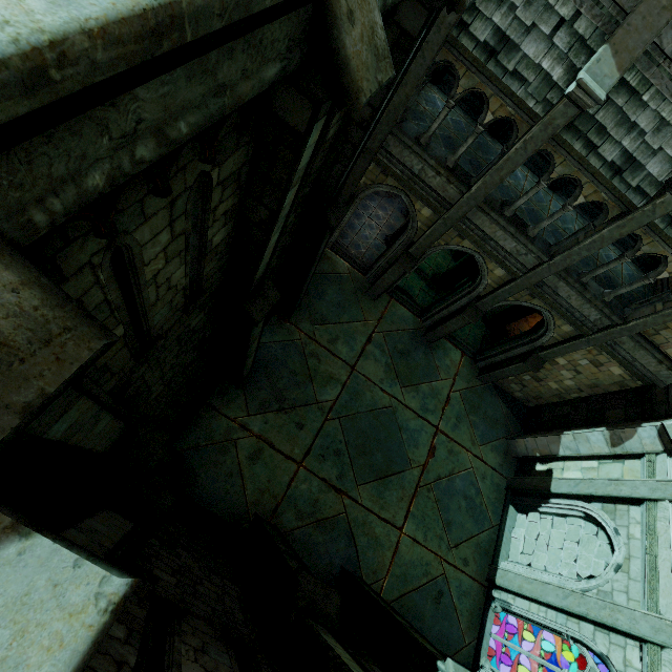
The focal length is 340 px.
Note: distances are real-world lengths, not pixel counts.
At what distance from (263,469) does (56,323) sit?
33.5ft

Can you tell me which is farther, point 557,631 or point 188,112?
point 557,631

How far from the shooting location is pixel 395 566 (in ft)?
36.2

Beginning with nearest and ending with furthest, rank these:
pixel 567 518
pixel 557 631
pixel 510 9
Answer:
pixel 510 9 < pixel 557 631 < pixel 567 518

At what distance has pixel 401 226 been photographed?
15305 mm

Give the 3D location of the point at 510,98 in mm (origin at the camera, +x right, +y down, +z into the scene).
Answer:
(3984, -5419, 7656)

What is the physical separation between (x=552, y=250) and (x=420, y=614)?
12.2m

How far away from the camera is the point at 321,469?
1119 centimetres

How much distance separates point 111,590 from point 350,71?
3.30m

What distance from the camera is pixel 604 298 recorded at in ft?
34.1

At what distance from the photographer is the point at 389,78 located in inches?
117

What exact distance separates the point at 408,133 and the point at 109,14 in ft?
32.2

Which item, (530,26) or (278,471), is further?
(278,471)

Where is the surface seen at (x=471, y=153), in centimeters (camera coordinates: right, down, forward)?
(494, -662, 1220)

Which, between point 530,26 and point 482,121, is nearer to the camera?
point 530,26

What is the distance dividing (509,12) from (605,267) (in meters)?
6.91

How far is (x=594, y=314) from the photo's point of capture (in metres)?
10.8

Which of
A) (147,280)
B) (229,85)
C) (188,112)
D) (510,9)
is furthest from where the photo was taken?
(510,9)

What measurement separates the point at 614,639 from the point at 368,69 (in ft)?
43.9

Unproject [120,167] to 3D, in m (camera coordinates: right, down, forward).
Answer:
(-1.09, -0.85, 1.70)

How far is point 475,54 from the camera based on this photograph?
24.0 ft

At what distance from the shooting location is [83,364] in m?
1.34

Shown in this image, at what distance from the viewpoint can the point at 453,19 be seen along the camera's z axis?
7.00 m
